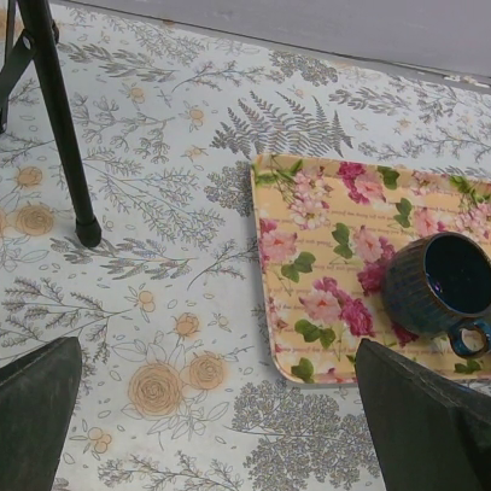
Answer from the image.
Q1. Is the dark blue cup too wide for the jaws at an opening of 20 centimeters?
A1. No.

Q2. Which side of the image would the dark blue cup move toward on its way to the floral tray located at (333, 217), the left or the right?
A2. Left.

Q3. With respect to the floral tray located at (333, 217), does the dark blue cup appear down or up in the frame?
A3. Down.

